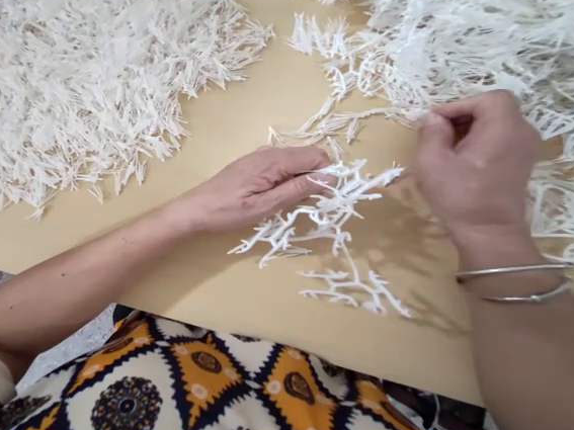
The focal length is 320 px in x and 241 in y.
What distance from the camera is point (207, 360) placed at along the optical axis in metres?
0.240

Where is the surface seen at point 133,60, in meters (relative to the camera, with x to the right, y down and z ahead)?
(-0.144, -0.197, 0.260)

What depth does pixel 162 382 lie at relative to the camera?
191 millimetres

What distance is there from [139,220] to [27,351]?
0.165 metres

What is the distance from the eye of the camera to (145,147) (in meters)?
0.283

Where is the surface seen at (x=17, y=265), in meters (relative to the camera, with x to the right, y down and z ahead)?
(-0.264, 0.070, 0.261)

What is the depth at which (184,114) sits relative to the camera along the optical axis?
11.67 inches

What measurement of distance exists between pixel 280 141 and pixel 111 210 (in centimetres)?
18.9

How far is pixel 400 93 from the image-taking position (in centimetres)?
32.6

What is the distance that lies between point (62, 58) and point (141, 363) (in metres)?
0.355

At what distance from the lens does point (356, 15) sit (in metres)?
0.331

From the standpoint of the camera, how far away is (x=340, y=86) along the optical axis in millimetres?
320

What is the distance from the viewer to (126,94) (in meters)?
0.265

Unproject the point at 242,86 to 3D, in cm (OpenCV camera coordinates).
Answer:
(-4.5, -17.2, 30.8)

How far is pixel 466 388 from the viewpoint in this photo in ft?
1.085
